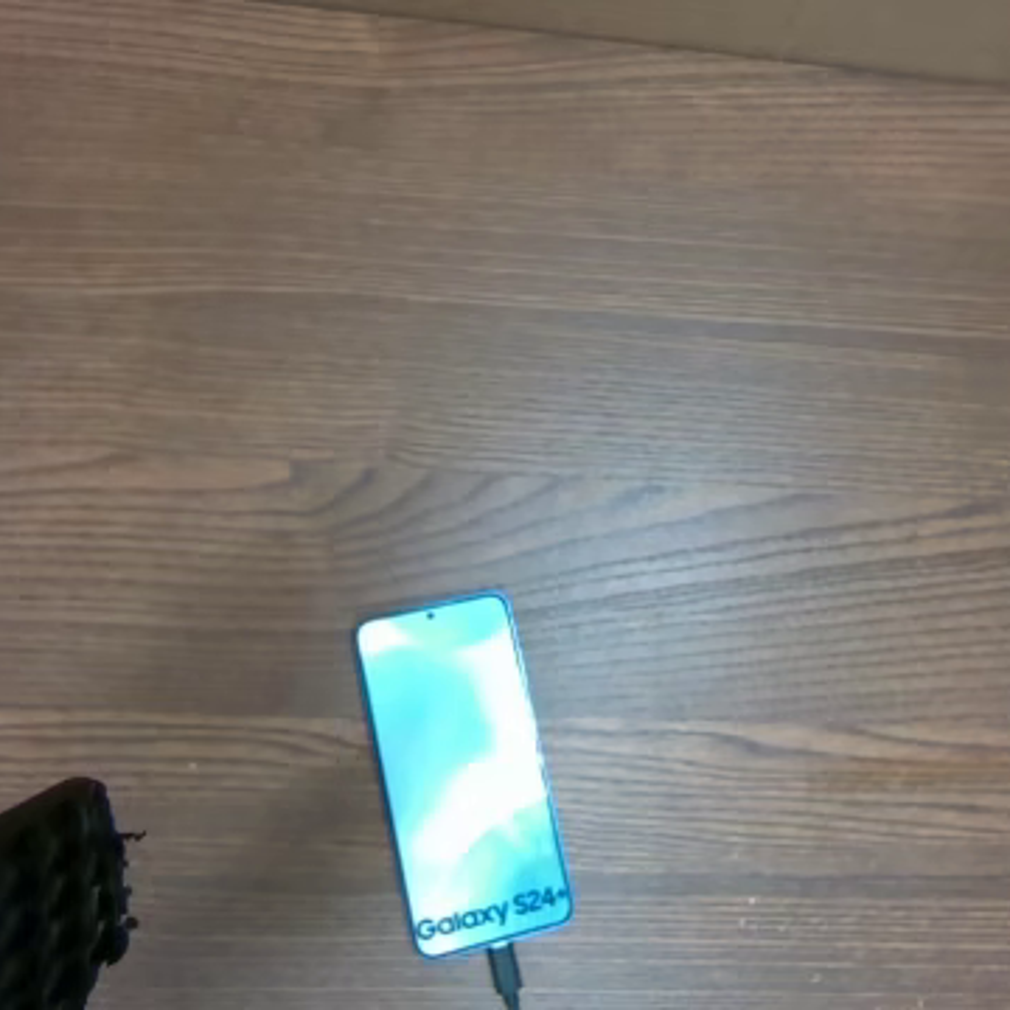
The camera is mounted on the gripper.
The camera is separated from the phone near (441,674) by 17.1 in.
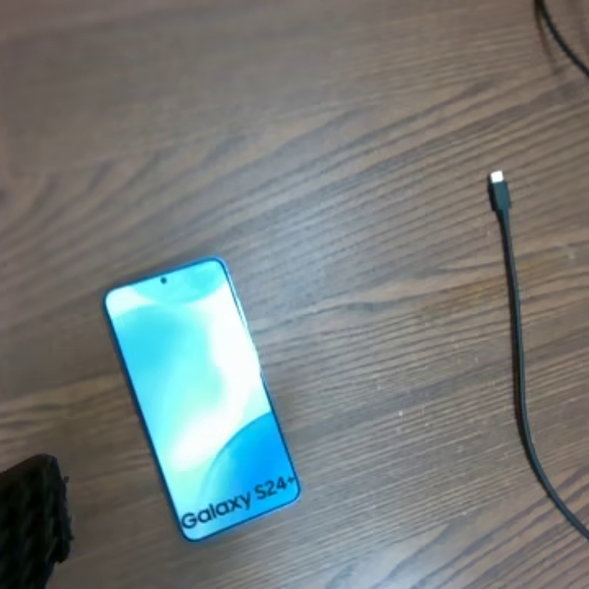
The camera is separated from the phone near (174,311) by 12.5 in.
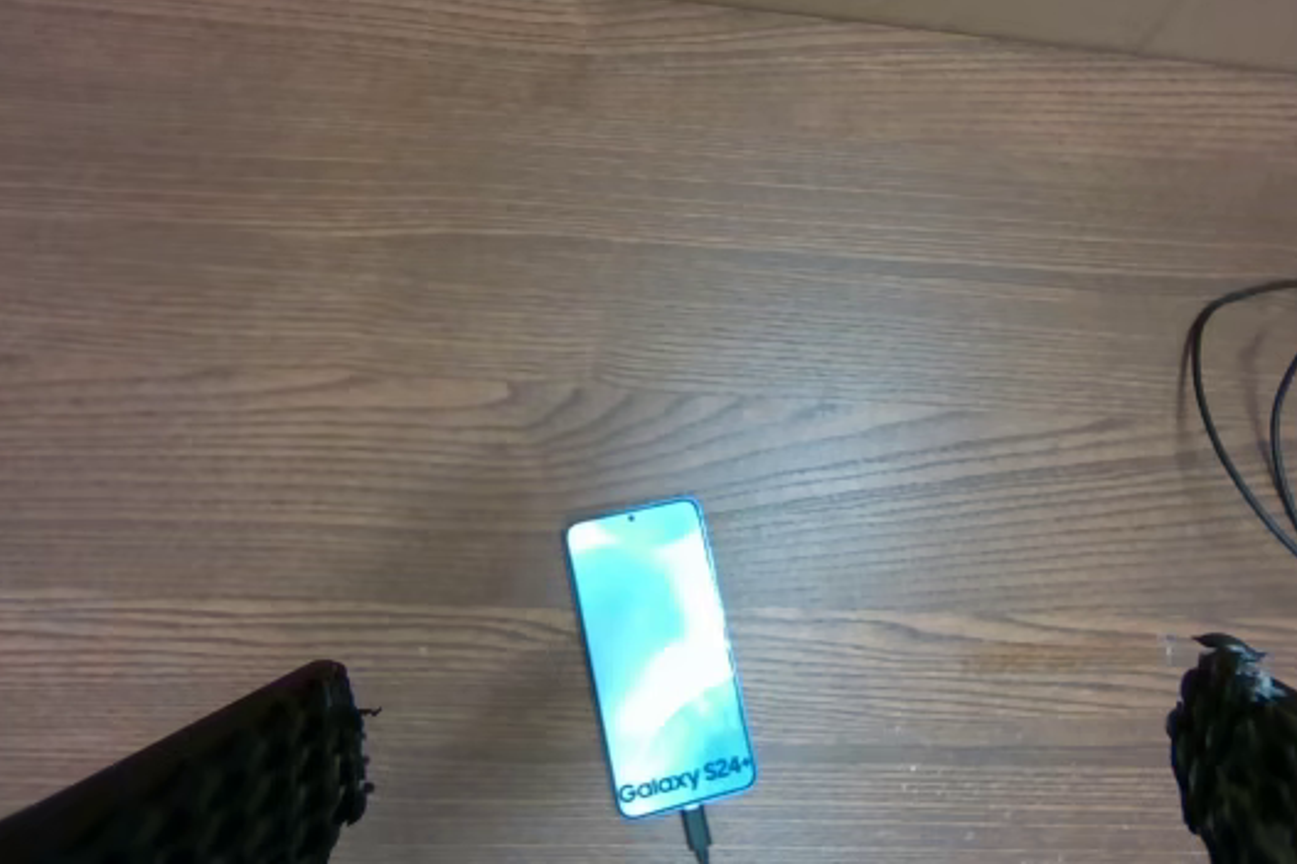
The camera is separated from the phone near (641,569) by 17.1 in.
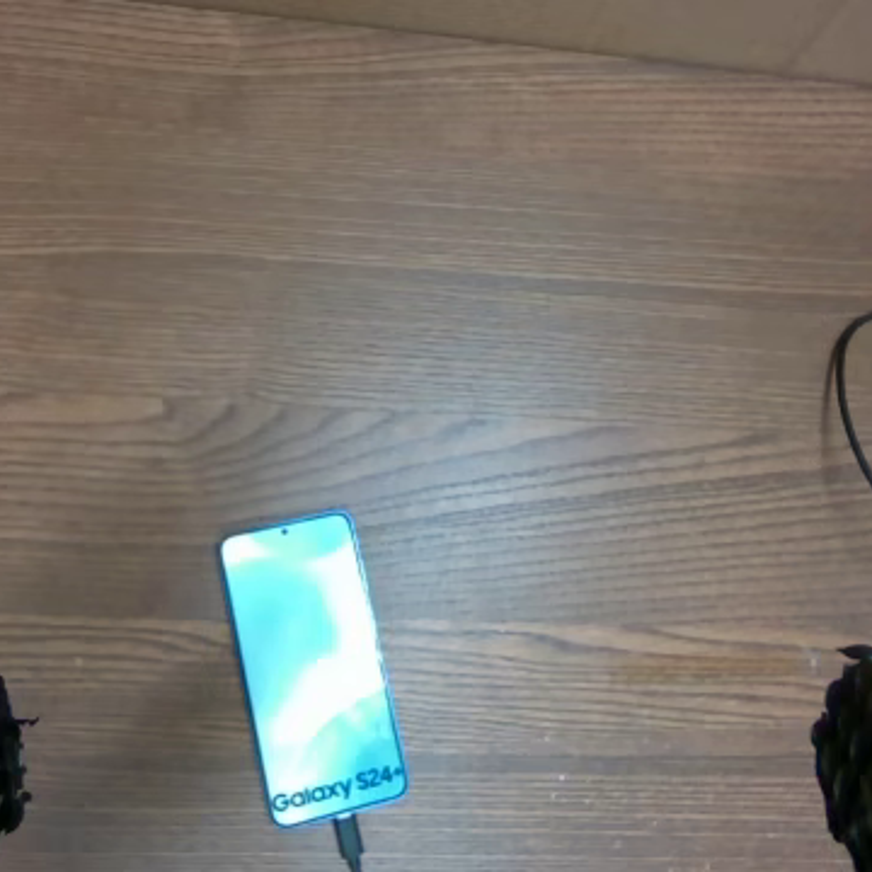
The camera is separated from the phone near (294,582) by 17.1 in.
